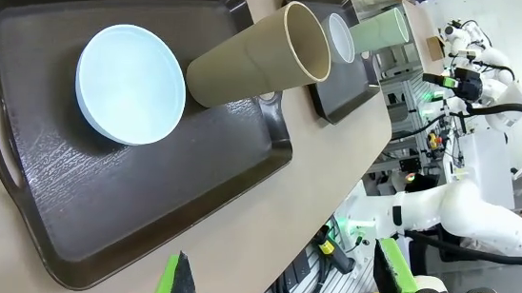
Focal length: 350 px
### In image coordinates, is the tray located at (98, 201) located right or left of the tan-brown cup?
Left

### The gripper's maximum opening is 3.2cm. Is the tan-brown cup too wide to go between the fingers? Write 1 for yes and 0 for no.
1

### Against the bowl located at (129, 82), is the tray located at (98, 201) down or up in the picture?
Down

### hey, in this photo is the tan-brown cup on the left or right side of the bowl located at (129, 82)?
Right

